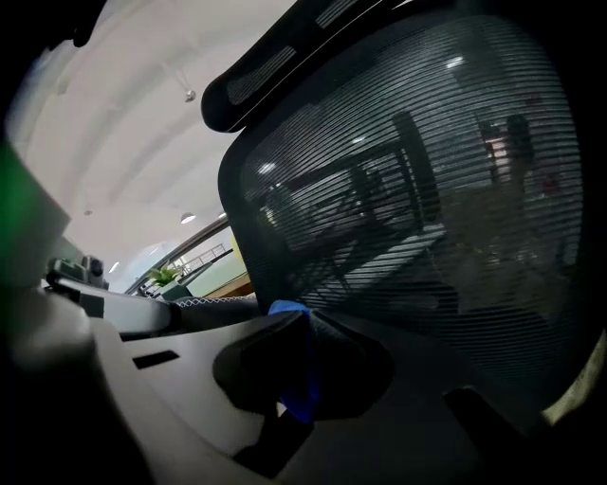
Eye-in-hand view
Tell me the distance between the camera and the point at x=218, y=179. Answer in a sentence.
=> The estimated depth of the point at x=218, y=179 from the camera is 0.247 meters.
Hey, which is nearer the camera, the point at x=195, y=163 or the point at x=270, y=290? Answer in a sentence.
=> Of the point at x=195, y=163 and the point at x=270, y=290, the shallower in depth is the point at x=270, y=290.
Give an estimate of the distance between the point at x=301, y=179 and the point at x=218, y=179. Answer in a sentence.
=> The point at x=218, y=179 lies at a distance from the point at x=301, y=179 of about 0.203 meters.
For the log: distance between the point at x=223, y=296 and the point at x=331, y=132? Answer in a sentence.
=> The distance of the point at x=223, y=296 from the point at x=331, y=132 is about 0.427 meters.
